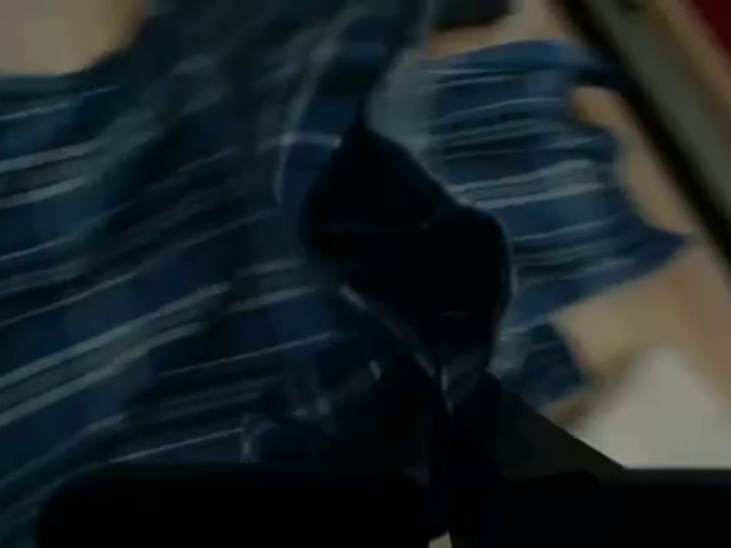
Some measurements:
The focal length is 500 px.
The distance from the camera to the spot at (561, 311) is 35.9 cm.
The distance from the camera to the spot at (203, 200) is 30.2 cm.
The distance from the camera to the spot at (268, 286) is 28.9 cm.
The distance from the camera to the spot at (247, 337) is 28.2 cm.
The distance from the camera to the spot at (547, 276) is 35.7 cm.
